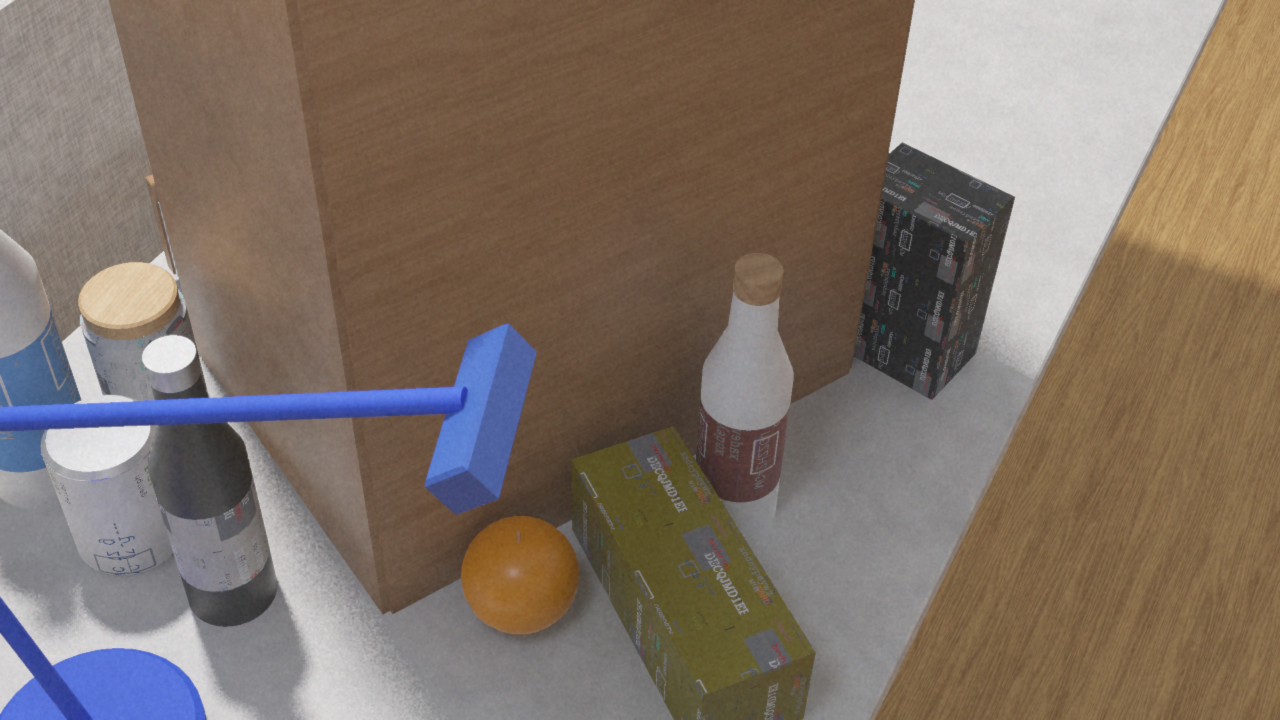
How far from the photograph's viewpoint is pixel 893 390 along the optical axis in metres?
1.233

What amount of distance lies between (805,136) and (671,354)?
0.572 feet

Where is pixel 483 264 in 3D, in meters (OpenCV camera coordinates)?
(-0.090, -0.055, 0.915)

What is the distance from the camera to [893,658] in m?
1.063

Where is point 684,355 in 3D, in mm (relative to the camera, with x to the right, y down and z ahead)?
(30, -3, 1093)

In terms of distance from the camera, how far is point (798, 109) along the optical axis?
3.278 feet

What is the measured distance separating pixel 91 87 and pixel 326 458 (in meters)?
0.480

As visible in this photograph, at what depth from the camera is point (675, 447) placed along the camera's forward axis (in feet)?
3.557

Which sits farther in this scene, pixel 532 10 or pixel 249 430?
pixel 249 430

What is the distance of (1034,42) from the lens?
1560mm

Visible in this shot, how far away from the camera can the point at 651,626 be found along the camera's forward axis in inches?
39.79

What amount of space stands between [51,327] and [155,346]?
17.1 cm

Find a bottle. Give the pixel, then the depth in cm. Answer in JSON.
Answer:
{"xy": [207, 499], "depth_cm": 97.4}

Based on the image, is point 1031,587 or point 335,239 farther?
point 1031,587

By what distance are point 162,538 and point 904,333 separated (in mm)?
555

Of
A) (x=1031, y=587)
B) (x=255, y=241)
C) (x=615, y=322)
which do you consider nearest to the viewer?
(x=255, y=241)

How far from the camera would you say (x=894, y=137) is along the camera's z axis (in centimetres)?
145.1

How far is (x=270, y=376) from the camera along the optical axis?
3.501 feet
